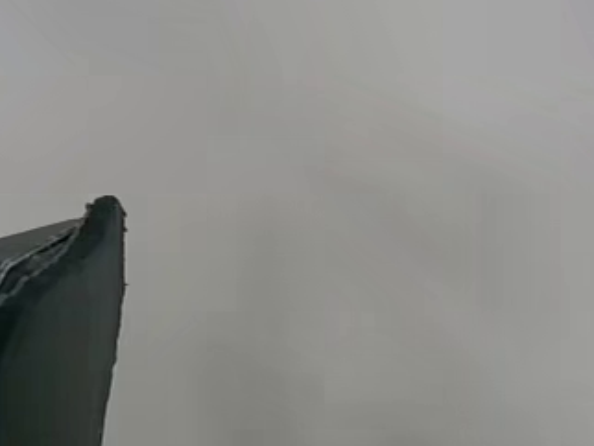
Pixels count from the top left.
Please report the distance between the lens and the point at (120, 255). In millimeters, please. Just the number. 96
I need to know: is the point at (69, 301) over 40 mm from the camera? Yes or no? yes
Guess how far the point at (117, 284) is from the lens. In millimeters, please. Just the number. 94
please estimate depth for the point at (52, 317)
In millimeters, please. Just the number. 69
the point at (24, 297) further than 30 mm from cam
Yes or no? yes
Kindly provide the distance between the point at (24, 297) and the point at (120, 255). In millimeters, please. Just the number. 31
